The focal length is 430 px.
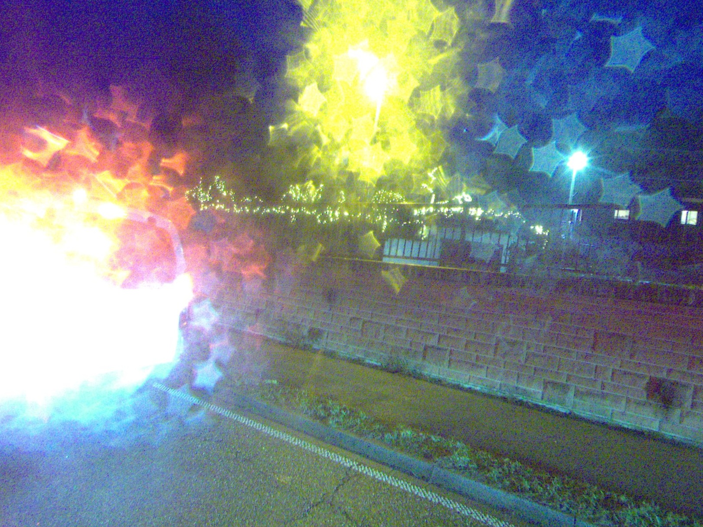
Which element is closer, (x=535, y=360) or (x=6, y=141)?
(x=6, y=141)

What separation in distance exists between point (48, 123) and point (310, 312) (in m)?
5.51

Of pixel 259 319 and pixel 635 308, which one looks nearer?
pixel 635 308

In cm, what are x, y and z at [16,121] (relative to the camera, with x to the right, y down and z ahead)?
(-233, -95, 294)

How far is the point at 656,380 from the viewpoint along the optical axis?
5396 mm

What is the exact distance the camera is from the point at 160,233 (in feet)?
12.8

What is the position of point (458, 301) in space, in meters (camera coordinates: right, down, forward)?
(1.62, 0.56, 6.68)

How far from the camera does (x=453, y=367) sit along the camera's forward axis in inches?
259

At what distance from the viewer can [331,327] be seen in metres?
7.73

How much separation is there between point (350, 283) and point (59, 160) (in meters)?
5.13

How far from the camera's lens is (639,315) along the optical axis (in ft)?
18.3

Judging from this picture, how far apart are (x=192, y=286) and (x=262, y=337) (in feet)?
14.6

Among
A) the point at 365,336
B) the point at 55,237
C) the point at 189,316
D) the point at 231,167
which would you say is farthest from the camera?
the point at 231,167

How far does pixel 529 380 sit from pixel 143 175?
117 ft

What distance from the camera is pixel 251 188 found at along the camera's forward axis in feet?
71.2

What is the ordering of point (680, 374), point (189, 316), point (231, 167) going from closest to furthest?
point (189, 316) < point (680, 374) < point (231, 167)

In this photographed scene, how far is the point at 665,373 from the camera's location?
17.6 ft

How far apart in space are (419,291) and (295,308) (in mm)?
2451

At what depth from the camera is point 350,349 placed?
7445 millimetres

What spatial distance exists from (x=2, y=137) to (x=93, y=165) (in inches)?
22.5

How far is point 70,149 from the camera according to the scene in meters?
3.19

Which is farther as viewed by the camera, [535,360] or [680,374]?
[535,360]

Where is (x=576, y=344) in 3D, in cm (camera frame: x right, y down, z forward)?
(297, 104, 586)
